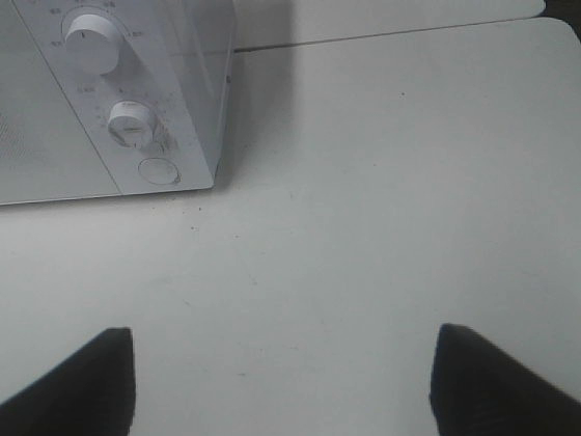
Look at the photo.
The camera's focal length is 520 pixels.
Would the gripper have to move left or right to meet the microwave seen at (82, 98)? Left
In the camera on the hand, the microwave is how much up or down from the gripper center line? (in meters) Up: 0.022 m
